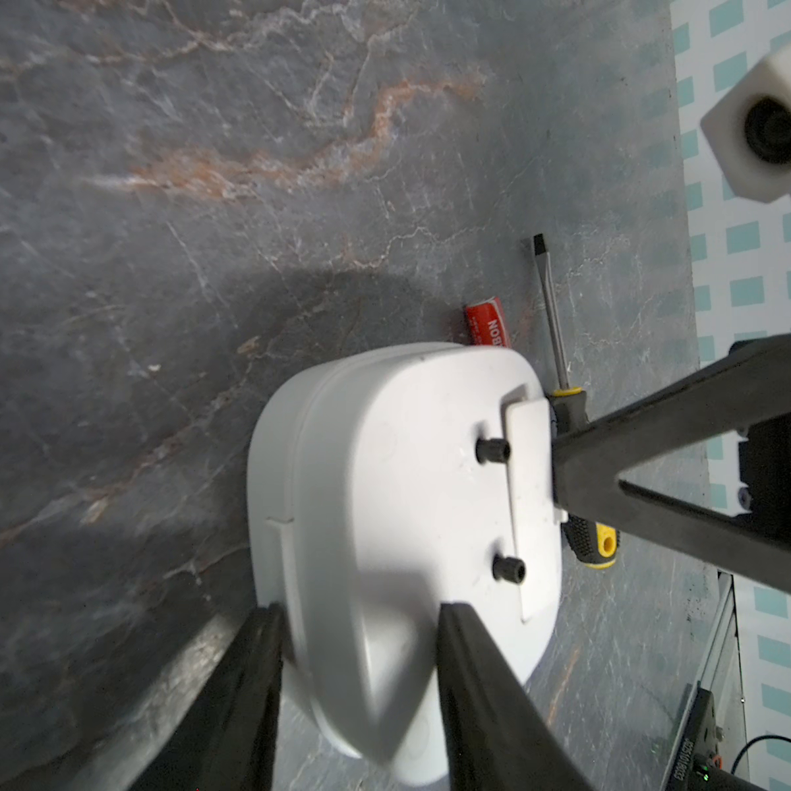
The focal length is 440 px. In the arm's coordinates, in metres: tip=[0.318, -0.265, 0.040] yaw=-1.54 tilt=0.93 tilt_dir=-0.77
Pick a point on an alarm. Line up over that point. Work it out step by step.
Alarm: at (385, 478)
Where the gripper would land: (352, 634)
Error right in the picture ≈ -0.001 m
Error up in the picture ≈ 0.032 m
Picture right, in the arm's axes = (cos(yaw), sin(yaw)) = (cos(-1.54), sin(-1.54)) = (0.031, -1.000)
Picture up, in the arm's axes = (-sin(yaw), cos(yaw)) = (1.000, 0.031)
Move = error right × picture right + error up × picture up = -0.001 × (0.031, -1.000) + 0.032 × (1.000, 0.031) = (0.032, 0.002) m
Goal = tip + move = (0.318, -0.265) + (0.032, 0.002) = (0.350, -0.263) m
Distance to move = √(0.032² + 0.002²) = 0.032 m
Already lined up (within 0.02 m)? 0.032 ≥ 0.02, so no
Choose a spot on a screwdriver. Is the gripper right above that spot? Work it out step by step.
Screwdriver: at (551, 308)
Where the gripper would land: (352, 634)
Error right in the picture ≈ 0.154 m
Error up in the picture ≈ 0.100 m
Picture right, in the arm's axes = (cos(yaw), sin(yaw)) = (cos(-1.54), sin(-1.54)) = (0.031, -1.000)
Picture up, in the arm's axes = (-sin(yaw), cos(yaw)) = (1.000, 0.031)
Move = error right × picture right + error up × picture up = 0.154 × (0.031, -1.000) + 0.100 × (1.000, 0.031) = (0.105, -0.151) m
Goal = tip + move = (0.318, -0.265) + (0.105, -0.151) = (0.423, -0.416) m
Distance to move = √(0.105² + (-0.151)²) = 0.184 m
Lined up (within 0.02 m)? 0.184 ≥ 0.02, so no
